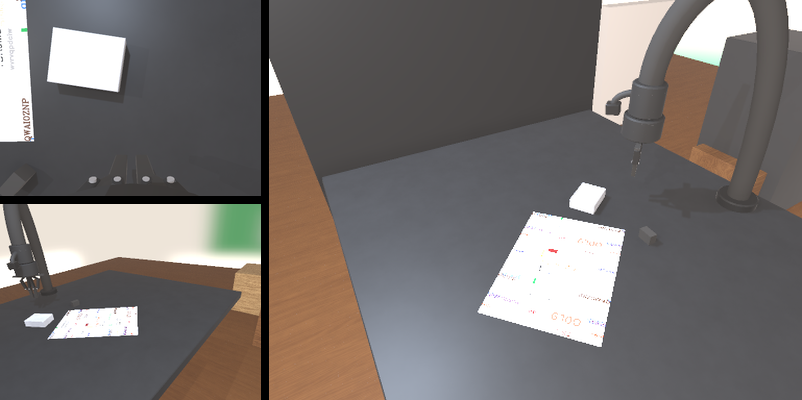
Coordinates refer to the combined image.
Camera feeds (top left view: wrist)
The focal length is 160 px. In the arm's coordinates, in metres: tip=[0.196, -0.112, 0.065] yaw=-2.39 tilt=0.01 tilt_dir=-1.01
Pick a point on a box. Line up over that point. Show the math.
Box: pixel (86, 59)
Going straight down, the gripper lands at: (131, 135)
Error right in the picture ~ -0.049 m
Error up in the picture ~ 0.092 m
Picture right, in the arm's axes = (cos(yaw), sin(yaw)) = (cos(-2.39), sin(-2.39)) = (-0.731, -0.683)
Picture up, in the arm's axes = (-sin(yaw), cos(yaw)) = (0.683, -0.731)
Move = error right * picture right + error up * picture up = -0.049 * (-0.731, -0.683) + 0.092 * (0.683, -0.731) = (0.099, -0.034) m
New position = tip + move = (0.196, -0.112) + (0.099, -0.034) = (0.295, -0.146) m
Distance to move = sqrt(0.099**2 + (-0.034)**2) = 0.105 m
Already lined up (within 0.02 m)? 0.105 >= 0.02, so no
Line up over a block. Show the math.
Block: pixel (17, 180)
Going straight down, the gripper lands at: (131, 135)
Error right in the picture ~ -0.136 m
Error up in the picture ~ -0.047 m
Picture right, in the arm's axes = (cos(yaw), sin(yaw)) = (cos(-2.39), sin(-2.39)) = (-0.731, -0.683)
Picture up, in the arm's axes = (-sin(yaw), cos(yaw)) = (0.683, -0.731)
Move = error right * picture right + error up * picture up = -0.136 * (-0.731, -0.683) + (-0.047) * (0.683, -0.731) = (0.067, 0.127) m
New position = tip + move = (0.196, -0.112) + (0.067, 0.127) = (0.263, 0.015) m
Distance to move = sqrt(0.067**2 + 0.127**2) = 0.144 m
Already lined up (within 0.02 m)? 0.144 >= 0.02, so no
